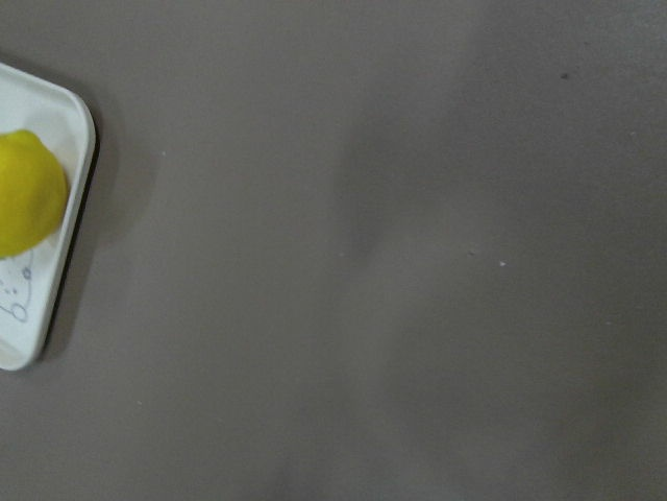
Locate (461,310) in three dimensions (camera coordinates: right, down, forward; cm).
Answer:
(6.7, 3.2, 25.5)

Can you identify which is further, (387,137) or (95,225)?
(95,225)

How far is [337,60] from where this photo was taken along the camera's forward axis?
27.2cm

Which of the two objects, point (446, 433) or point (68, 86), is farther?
point (68, 86)

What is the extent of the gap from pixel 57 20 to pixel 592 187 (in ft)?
1.217

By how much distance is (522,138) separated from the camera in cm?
23.9

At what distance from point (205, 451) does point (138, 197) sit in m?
0.177

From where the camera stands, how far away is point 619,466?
0.231 metres

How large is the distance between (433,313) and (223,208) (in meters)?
0.145

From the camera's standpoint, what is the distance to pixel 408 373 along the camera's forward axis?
0.267m

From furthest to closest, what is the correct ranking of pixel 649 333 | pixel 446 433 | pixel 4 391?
pixel 4 391
pixel 446 433
pixel 649 333

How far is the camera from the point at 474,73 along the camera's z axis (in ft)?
0.805

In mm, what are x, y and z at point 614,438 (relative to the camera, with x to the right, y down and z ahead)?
(135, 92, 232)

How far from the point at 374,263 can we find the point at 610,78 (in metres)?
0.145

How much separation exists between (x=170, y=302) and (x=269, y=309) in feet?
0.249

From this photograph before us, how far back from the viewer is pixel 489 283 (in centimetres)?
24.9

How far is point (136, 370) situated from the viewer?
33.9cm

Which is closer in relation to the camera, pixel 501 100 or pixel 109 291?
pixel 501 100

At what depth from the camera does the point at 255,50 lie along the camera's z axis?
0.951 ft

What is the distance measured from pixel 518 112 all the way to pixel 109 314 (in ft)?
0.972

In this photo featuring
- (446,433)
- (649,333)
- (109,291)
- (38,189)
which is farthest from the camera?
(109,291)

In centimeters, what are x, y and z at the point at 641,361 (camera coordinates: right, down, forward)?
(14.4, 5.3, 22.6)

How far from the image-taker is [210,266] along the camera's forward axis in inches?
12.27
